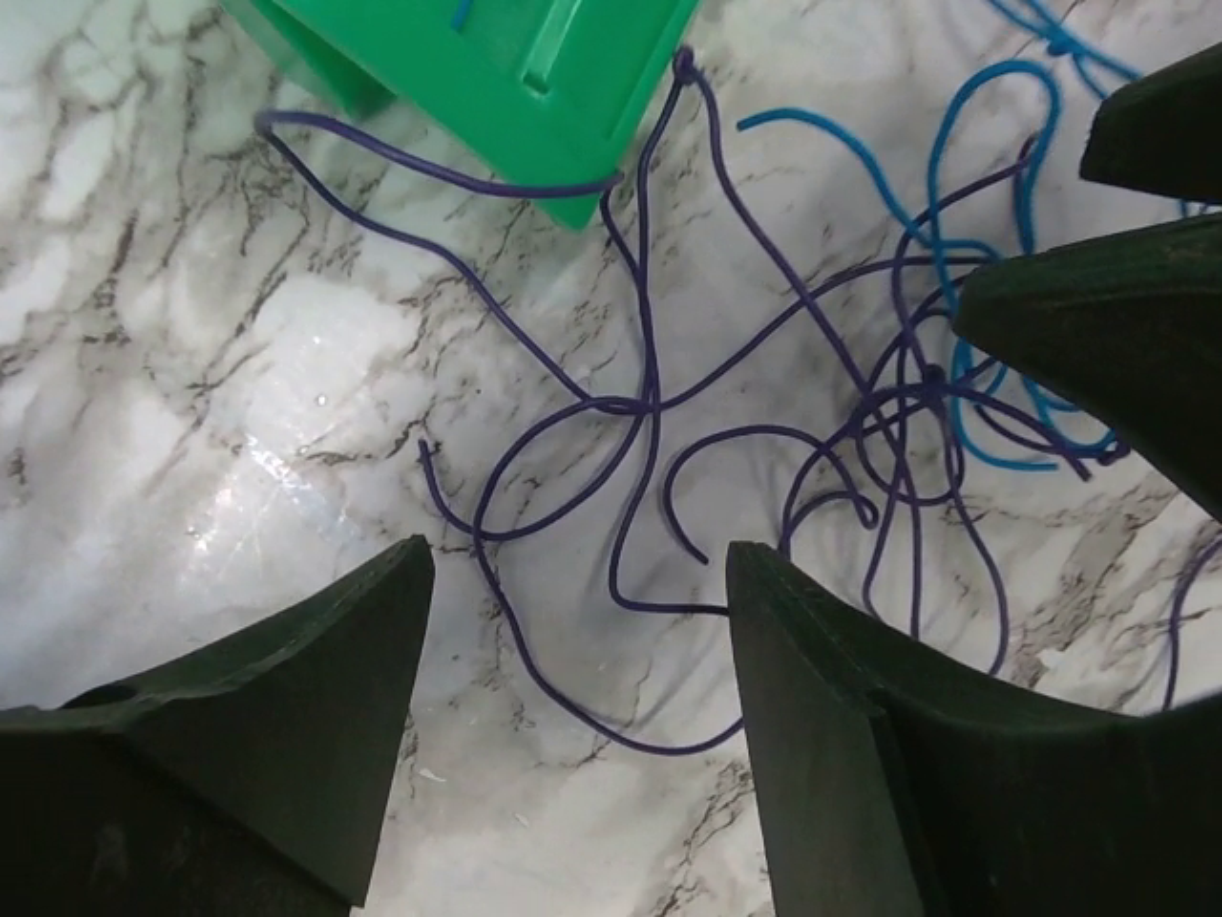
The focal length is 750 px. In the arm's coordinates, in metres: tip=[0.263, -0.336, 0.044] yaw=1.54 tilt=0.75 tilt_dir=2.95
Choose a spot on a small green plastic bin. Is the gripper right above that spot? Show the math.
Small green plastic bin: at (541, 85)
Spot straight below the gripper: (572, 532)
Offset right in the image ≈ -0.009 m
Offset up in the image ≈ 0.082 m
Image right, in the arm's axes = (cos(yaw), sin(yaw)) = (cos(1.54), sin(1.54)) = (0.031, 1.000)
Image up, in the arm's axes = (-sin(yaw), cos(yaw)) = (-1.000, 0.031)
Move = offset right × image right + offset up × image up = -0.009 × (0.031, 1.000) + 0.082 × (-1.000, 0.031) = (-0.082, -0.006) m
Goal = tip + move = (0.263, -0.336) + (-0.082, -0.006) = (0.181, -0.342) m
Length of the move = √((-0.082)² + (-0.006)²) = 0.082 m
Lined up (within 0.02 m)? 0.082 ≥ 0.02, so no
